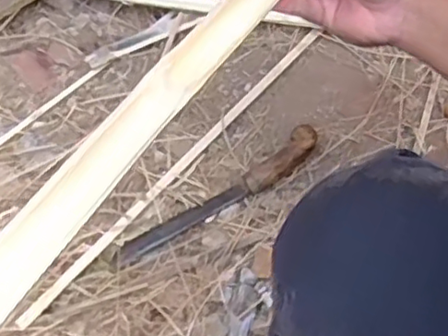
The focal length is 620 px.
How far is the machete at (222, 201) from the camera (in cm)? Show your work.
Edges: (120, 267), (317, 134)
Physical span: about 33.8 cm
Span in the image = sqrt((317 - 120)^2 + (267 - 134)^2) = 238 px
Depth = focal length * physical span / span in the image = 620 * 33.8 / 238 = 88.1 cm
